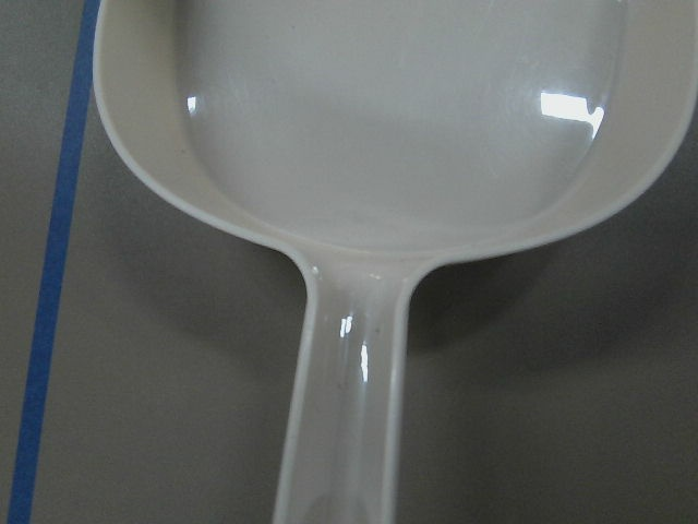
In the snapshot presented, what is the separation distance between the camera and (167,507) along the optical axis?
0.689 ft

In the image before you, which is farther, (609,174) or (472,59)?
(472,59)

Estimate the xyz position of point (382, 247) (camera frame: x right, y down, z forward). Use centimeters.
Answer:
(1.4, -0.8, 21.5)

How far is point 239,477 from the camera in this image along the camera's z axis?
21.0cm

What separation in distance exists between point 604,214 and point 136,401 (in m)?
0.196

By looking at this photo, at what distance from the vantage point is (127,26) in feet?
0.679

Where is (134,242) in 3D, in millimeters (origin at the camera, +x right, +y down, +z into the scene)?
(-96, -10, 228)

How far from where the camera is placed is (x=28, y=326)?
22.5 cm

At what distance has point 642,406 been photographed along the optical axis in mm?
203

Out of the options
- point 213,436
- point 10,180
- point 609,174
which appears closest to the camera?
point 609,174

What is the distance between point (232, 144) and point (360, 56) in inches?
2.77

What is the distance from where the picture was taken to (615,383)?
20.5 cm

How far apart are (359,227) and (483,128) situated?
0.070m

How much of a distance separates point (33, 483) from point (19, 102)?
17.5 cm

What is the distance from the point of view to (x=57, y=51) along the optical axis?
0.803 feet

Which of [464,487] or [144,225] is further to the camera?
[144,225]

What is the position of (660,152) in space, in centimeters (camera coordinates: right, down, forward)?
(10.3, -3.7, 16.8)

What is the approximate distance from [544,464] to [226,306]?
0.481ft

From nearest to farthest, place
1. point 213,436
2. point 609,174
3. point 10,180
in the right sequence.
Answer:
point 609,174, point 213,436, point 10,180

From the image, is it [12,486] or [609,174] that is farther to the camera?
[12,486]

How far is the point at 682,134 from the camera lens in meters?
0.167

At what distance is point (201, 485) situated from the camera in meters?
0.210

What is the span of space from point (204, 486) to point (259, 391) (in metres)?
0.044
